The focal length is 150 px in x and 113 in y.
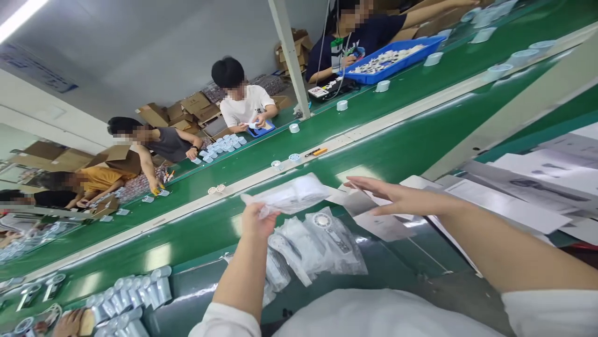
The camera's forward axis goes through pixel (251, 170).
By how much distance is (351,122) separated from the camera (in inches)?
35.54

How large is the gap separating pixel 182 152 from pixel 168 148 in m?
0.12

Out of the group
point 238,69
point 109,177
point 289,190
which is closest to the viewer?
point 289,190

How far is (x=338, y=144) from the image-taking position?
2.421 feet

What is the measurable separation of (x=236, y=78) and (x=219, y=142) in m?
0.55

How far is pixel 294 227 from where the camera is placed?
1.564 feet

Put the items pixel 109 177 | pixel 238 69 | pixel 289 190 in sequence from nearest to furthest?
pixel 289 190 < pixel 238 69 < pixel 109 177

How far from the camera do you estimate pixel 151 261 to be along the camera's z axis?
412.7cm

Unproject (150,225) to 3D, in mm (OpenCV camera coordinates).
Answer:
(-682, 497, 996)

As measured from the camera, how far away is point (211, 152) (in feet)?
3.63

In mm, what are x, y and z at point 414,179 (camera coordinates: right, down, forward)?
(573, 44, 515)

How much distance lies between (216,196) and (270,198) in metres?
0.60

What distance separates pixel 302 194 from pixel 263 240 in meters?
0.16

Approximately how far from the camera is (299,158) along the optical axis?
0.75 m

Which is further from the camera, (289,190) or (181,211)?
(181,211)

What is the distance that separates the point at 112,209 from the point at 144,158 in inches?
25.61

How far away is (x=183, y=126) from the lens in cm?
305.7

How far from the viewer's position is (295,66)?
68.4cm

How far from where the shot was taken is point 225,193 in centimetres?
84.0

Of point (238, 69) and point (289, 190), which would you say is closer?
point (289, 190)

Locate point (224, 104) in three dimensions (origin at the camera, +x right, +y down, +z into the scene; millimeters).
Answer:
(-206, -681, 1166)

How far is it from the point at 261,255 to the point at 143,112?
12.513 ft
